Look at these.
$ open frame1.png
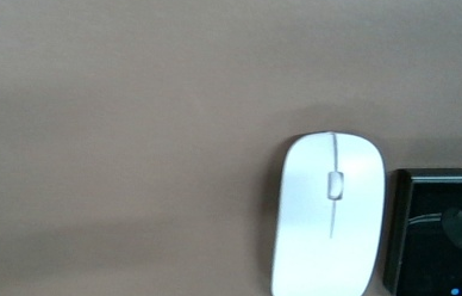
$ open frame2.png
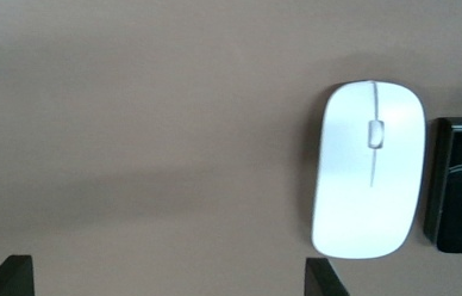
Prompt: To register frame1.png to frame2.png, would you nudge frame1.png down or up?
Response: up

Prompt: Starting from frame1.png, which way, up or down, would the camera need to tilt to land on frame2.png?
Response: down

